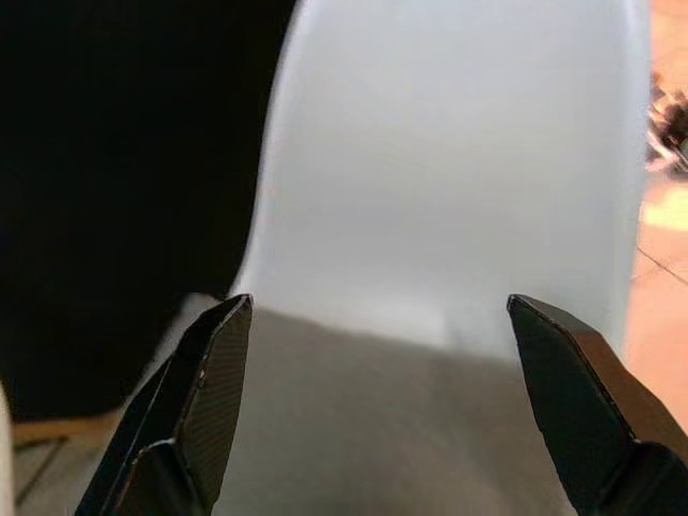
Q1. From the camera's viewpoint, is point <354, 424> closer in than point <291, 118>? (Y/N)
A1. Y

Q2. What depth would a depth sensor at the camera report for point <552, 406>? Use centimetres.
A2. 9.0 centimeters

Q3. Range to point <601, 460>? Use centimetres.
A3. 7.5 centimeters

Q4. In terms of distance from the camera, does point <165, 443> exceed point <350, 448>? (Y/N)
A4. N

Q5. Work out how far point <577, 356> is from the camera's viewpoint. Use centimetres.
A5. 8.1 centimeters

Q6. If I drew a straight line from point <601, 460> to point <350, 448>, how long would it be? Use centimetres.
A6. 26.0 centimeters

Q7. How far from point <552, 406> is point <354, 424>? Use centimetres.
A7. 25.6 centimeters

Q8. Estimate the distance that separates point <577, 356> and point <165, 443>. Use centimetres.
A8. 7.2 centimeters

